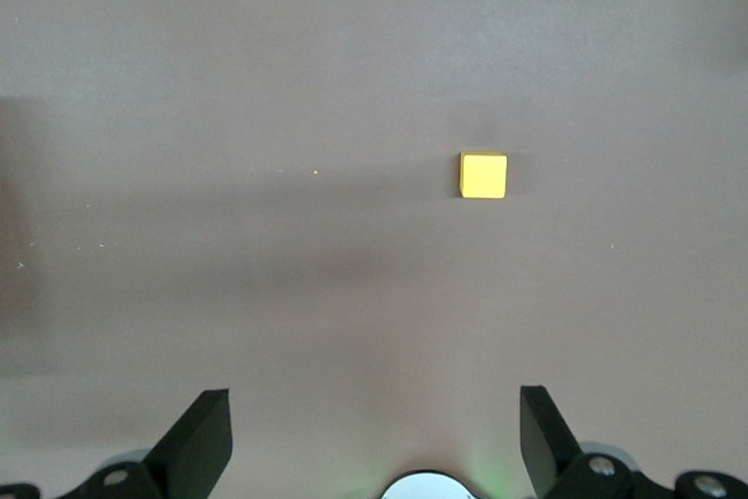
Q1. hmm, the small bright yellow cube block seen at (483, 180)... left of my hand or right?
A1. Compared with the jaws, the small bright yellow cube block seen at (483, 180) is off to the right.

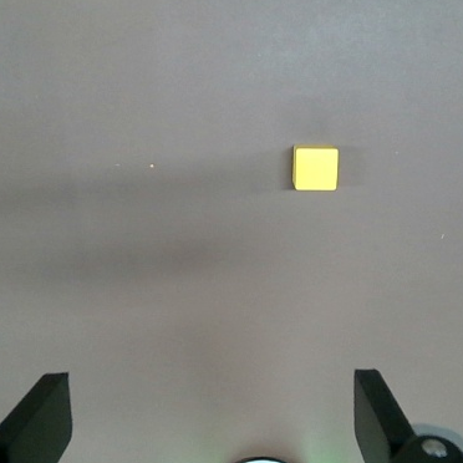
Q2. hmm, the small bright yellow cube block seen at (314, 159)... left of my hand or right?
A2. Compared with the jaws, the small bright yellow cube block seen at (314, 159) is off to the right.

